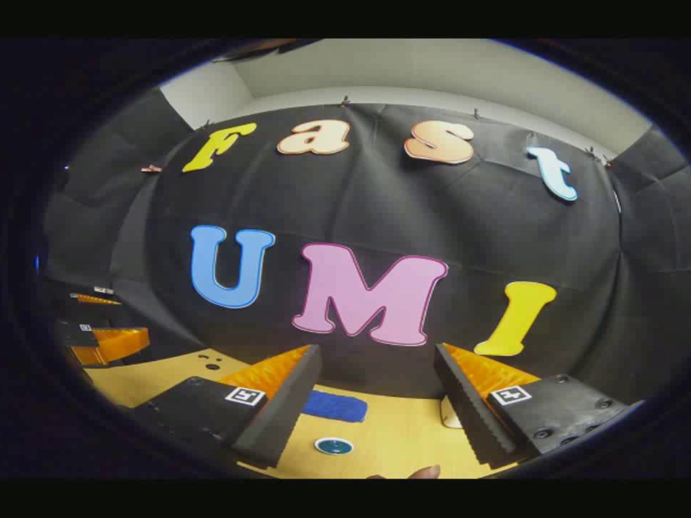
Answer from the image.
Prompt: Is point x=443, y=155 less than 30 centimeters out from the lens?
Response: no

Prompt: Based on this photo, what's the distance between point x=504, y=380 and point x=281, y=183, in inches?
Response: 26.7

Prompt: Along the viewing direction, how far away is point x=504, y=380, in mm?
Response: 65

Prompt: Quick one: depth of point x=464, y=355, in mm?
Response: 105

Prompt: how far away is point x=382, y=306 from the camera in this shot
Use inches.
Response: 20.9

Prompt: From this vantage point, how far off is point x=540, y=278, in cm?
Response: 41.9

